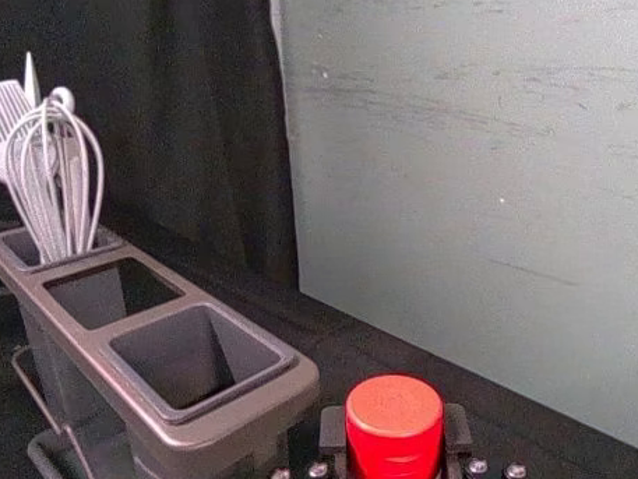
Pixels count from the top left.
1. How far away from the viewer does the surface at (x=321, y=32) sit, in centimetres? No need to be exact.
85 cm
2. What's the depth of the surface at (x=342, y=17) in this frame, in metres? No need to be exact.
0.81 m
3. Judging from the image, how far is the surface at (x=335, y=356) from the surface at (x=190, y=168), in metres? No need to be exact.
0.58 m
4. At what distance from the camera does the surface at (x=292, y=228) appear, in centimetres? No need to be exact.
101 cm
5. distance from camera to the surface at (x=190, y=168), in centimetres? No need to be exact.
96 cm
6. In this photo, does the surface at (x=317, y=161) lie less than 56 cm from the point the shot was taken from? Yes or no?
no
